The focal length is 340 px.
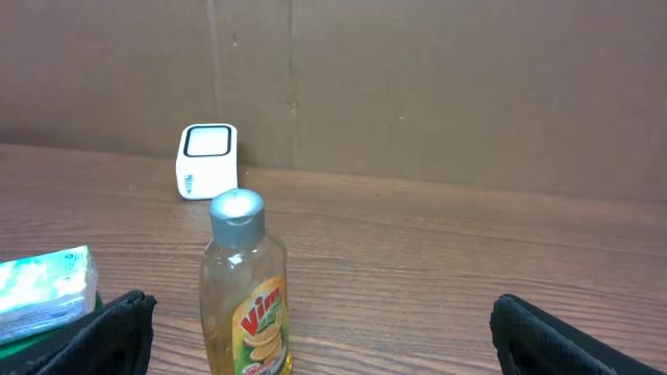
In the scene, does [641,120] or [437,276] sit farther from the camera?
[641,120]

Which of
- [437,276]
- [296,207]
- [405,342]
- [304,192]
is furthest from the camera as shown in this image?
[304,192]

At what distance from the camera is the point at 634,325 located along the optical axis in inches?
12.94

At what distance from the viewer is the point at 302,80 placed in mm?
583

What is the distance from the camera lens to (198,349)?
0.289m

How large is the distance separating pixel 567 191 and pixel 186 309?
24.48 inches

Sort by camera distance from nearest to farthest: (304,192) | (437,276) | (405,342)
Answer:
1. (405,342)
2. (437,276)
3. (304,192)

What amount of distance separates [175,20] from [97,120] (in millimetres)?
285

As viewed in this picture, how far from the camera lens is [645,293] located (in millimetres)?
370

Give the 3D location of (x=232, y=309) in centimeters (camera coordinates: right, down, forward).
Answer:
(-5.8, 7.4, 20.1)

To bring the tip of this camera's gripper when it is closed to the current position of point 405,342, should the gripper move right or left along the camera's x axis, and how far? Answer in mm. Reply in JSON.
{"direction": "right", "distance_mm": 68}

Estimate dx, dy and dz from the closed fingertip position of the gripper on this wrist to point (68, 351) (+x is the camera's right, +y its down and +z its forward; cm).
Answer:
(-5.1, -0.3, -3.0)

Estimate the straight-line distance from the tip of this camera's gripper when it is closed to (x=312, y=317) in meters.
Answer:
0.250

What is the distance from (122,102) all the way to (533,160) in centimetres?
77.2

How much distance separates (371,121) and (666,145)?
0.465 m

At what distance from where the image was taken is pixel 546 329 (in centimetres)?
7.2

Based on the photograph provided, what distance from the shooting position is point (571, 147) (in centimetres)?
55.3

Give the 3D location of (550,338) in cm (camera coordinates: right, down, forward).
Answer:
(4.6, 3.2, 7.0)

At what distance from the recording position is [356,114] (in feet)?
1.939

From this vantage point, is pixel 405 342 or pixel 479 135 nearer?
pixel 405 342

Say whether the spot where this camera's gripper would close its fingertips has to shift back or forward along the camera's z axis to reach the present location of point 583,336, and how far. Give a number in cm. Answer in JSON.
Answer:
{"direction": "back", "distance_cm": 2.7}

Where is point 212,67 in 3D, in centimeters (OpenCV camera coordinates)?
(-21.1, -21.2, 60.0)

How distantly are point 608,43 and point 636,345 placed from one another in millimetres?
415

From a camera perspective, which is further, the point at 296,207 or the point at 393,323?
the point at 296,207

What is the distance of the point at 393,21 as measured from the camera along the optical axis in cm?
52.1

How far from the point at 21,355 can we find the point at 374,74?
0.558 m

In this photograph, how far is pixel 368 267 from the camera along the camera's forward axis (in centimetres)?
39.6
